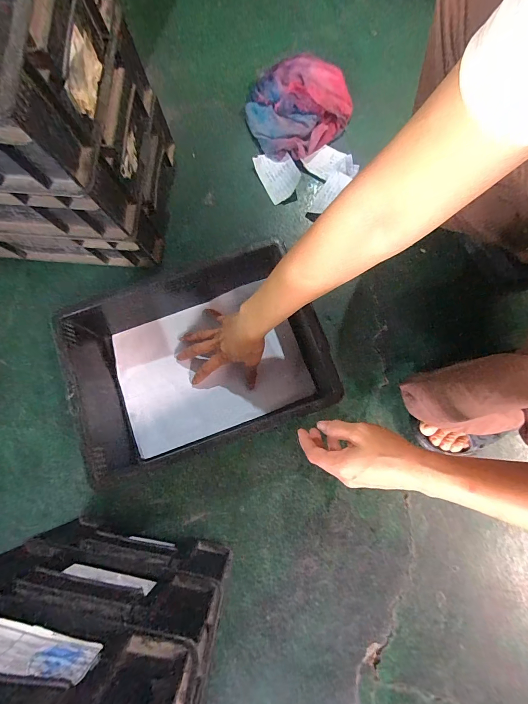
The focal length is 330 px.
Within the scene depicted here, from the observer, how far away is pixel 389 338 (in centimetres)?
54.3

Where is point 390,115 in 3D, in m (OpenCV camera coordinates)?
(0.254, -0.469, 0.641)

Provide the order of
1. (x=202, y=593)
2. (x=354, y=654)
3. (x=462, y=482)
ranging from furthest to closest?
(x=354, y=654), (x=202, y=593), (x=462, y=482)

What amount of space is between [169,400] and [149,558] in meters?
0.217

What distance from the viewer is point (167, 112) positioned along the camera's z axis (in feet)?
2.000

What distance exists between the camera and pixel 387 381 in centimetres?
52.9

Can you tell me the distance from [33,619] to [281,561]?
1.028ft

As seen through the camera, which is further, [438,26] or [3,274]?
[3,274]

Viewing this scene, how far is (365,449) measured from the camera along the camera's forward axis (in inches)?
12.29

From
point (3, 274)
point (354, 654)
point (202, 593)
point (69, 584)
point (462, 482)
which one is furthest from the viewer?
point (3, 274)

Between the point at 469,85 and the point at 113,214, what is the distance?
40.0cm

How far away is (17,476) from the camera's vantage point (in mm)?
527

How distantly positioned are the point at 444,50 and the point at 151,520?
66.0 centimetres

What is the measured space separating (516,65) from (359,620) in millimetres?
603

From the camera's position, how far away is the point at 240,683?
1.487 feet

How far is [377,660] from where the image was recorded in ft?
1.485

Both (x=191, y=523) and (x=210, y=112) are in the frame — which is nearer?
(x=191, y=523)

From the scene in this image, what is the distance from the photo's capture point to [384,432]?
320mm

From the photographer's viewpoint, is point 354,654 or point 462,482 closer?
point 462,482

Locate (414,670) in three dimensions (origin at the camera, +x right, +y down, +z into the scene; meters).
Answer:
(0.209, 0.438, 0.447)

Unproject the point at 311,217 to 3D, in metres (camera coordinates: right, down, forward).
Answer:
(0.087, -0.239, 0.582)

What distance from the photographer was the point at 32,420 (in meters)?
0.543

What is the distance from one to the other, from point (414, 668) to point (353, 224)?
585 millimetres
